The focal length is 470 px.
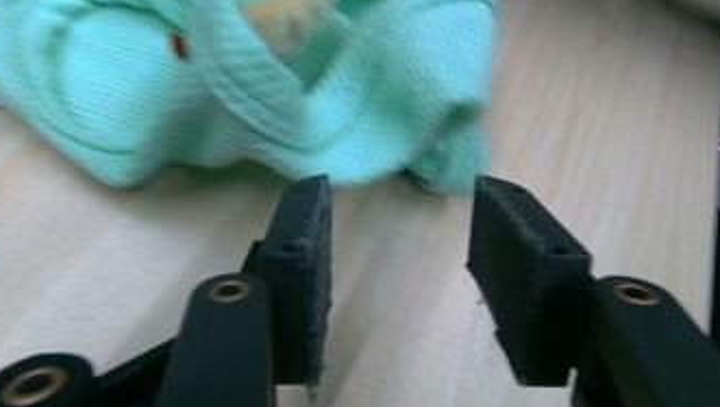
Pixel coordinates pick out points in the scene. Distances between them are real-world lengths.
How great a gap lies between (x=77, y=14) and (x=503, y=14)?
17.9 centimetres

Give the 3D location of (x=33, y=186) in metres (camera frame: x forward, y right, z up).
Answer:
(0.135, -0.094, 0.005)

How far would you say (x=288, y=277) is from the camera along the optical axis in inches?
2.86

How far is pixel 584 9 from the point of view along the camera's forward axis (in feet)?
0.786

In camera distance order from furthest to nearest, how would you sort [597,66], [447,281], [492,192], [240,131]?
[597,66]
[447,281]
[240,131]
[492,192]

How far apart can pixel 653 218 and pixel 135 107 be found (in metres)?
0.193

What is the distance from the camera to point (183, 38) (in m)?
0.159

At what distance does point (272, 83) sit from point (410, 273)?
0.239ft

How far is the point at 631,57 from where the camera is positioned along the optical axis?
0.756ft

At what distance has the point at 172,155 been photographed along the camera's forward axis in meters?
0.136

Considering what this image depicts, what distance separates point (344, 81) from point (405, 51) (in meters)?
0.021

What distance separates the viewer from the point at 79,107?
0.459ft

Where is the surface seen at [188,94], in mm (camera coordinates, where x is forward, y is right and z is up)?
(118, -43, 28)

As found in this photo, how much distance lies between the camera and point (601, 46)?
22.9 cm

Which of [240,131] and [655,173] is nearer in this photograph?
[240,131]

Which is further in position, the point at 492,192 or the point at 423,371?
the point at 423,371

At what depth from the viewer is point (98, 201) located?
0.451 ft

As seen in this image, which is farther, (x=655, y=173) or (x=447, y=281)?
(x=655, y=173)

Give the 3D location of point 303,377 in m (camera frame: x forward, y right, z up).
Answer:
(0.077, -0.009, -0.028)

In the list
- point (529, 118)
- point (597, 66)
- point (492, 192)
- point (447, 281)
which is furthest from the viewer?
point (597, 66)

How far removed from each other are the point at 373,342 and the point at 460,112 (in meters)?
0.070

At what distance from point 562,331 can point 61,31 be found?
6.50 inches

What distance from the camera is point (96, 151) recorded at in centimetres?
13.5
